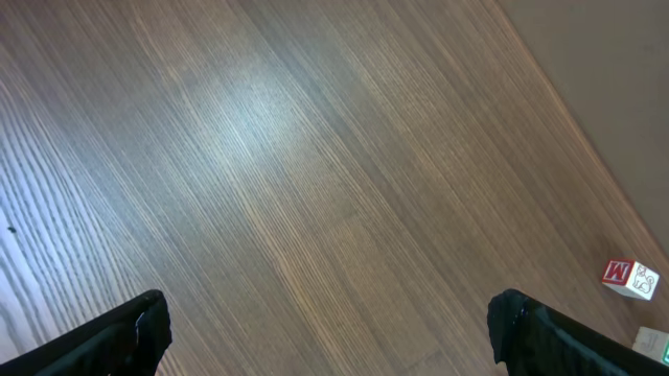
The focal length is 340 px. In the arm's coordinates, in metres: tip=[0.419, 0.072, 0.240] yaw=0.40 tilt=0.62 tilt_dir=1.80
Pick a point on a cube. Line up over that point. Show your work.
Cube: at (628, 277)
Where the gripper would land: (301, 259)
Error right in the picture ~ 0.337 m
Error up in the picture ~ -0.015 m
Picture right, in the arm's axes = (cos(yaw), sin(yaw)) = (cos(0.40), sin(0.40)) = (0.921, 0.389)
Picture up, in the arm's axes = (-sin(yaw), cos(yaw)) = (-0.389, 0.921)
Move = error right * picture right + error up * picture up = 0.337 * (0.921, 0.389) + (-0.015) * (-0.389, 0.921) = (0.316, 0.117) m
Target = tip + move = (0.419, 0.072) + (0.316, 0.117) = (0.735, 0.189) m
Distance to move = sqrt(0.316**2 + 0.117**2) = 0.337 m
Lined up before the move (within 0.02 m)? 0.337 >= 0.02, so no
